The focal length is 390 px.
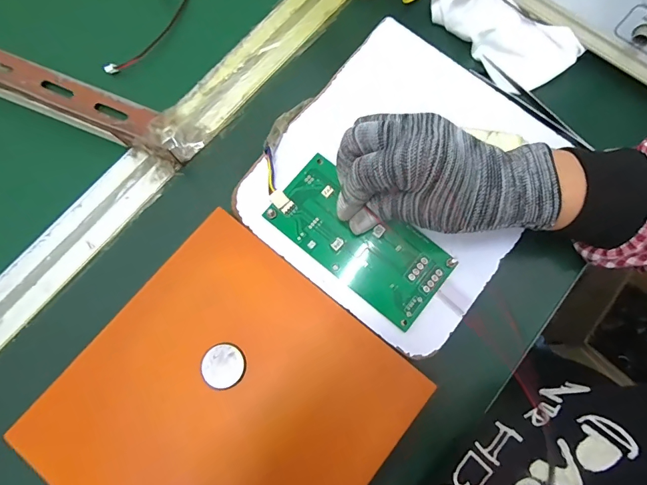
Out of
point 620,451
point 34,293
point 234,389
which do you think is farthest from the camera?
point 34,293

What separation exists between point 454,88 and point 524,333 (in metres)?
0.218

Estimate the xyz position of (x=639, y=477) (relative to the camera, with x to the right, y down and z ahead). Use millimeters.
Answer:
(145, 107, 165)

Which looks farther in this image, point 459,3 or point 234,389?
point 459,3

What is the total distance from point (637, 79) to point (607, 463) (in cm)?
29.9

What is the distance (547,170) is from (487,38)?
15.0cm

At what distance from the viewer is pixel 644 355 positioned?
2.587 feet

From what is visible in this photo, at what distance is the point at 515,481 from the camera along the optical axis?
7.66 inches

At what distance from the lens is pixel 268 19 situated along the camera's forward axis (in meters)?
0.349

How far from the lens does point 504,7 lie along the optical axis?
0.312 meters

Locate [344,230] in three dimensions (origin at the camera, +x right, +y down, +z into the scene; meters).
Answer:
(0.016, -0.009, 0.287)

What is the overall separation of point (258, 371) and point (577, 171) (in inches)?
9.78

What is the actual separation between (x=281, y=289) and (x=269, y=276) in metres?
0.013

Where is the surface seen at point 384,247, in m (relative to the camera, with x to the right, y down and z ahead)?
(0.046, 0.004, 0.281)

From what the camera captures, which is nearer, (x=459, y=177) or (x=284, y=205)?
(x=459, y=177)

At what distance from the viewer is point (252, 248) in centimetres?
28.8

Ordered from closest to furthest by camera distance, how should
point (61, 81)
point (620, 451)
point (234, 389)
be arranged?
point (620, 451)
point (234, 389)
point (61, 81)

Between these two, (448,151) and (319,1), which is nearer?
(448,151)

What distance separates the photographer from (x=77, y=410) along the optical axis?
246 mm

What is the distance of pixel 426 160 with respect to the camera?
0.209 metres

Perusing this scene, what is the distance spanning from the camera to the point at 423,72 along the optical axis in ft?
1.097

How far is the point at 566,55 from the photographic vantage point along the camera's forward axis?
1.008ft

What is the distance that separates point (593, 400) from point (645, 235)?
4.38 inches
